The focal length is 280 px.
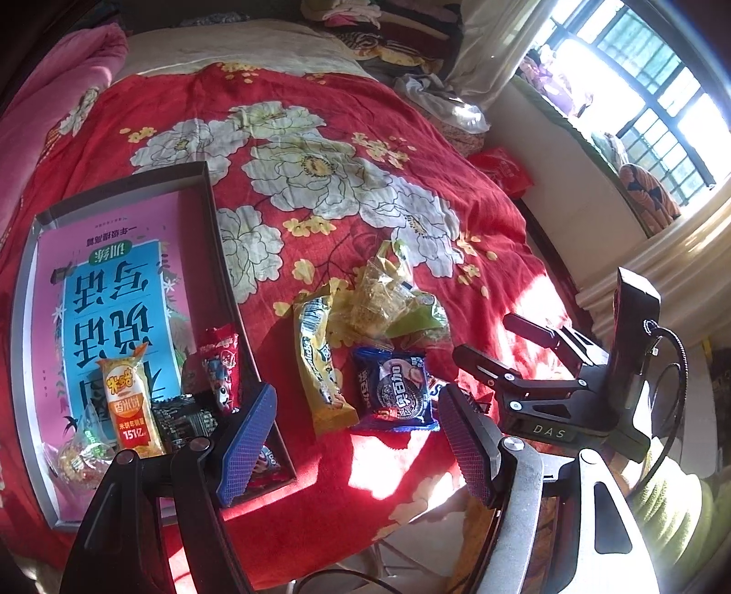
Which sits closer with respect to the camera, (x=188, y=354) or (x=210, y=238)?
(x=188, y=354)

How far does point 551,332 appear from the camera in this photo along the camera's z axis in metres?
0.21

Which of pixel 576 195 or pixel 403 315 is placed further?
pixel 576 195

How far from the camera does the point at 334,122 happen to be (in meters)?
0.37

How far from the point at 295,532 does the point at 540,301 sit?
41.3cm

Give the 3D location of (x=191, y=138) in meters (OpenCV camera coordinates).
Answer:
(-0.221, -0.230, 0.269)

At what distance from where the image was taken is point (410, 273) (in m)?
0.26

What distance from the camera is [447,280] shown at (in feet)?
1.01

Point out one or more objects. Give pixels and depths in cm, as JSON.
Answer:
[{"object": "gray box", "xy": [214, 237], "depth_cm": 22.1}, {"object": "yellow packet", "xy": [320, 360], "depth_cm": 20.8}]

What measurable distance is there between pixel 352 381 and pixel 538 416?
0.481 feet

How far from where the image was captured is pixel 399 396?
0.707 feet

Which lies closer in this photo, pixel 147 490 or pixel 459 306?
pixel 147 490

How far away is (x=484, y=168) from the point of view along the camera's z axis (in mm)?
1273

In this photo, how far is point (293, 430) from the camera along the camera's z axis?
194 millimetres

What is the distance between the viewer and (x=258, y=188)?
26.9 cm

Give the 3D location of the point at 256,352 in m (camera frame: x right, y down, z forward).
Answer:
(-0.081, 0.031, 0.209)

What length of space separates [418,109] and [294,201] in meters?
1.28

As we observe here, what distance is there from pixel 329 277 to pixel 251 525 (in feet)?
0.71
